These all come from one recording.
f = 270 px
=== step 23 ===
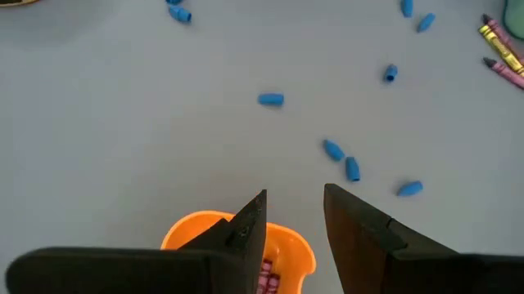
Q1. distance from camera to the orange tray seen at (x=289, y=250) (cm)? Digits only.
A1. 21.5

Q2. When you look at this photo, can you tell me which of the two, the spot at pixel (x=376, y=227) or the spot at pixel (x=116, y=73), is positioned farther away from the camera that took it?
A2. spot at pixel (x=116, y=73)

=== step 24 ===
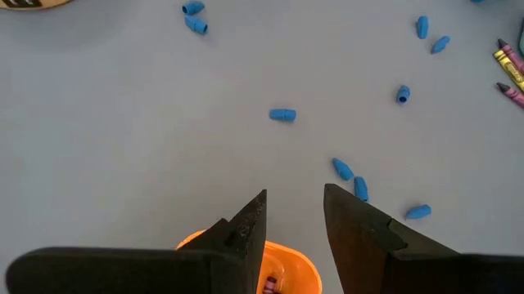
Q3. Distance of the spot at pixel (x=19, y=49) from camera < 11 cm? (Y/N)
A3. N

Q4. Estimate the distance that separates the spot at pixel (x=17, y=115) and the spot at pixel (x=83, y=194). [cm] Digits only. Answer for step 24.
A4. 9.3

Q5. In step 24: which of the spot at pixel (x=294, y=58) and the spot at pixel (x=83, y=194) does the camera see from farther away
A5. spot at pixel (x=294, y=58)

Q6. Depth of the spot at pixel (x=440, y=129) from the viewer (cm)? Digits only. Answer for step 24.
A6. 29.2

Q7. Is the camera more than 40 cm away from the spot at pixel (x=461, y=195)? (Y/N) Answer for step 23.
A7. N

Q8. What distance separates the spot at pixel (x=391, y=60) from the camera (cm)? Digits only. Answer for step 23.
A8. 29.9

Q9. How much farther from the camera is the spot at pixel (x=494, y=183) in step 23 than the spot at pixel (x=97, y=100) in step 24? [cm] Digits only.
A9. 3.9

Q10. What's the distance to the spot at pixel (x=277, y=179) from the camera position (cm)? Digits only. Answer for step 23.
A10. 25.3

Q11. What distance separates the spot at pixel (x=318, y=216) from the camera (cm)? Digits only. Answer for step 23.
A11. 25.1

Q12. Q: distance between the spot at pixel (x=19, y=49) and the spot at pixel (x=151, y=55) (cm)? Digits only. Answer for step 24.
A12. 11.7

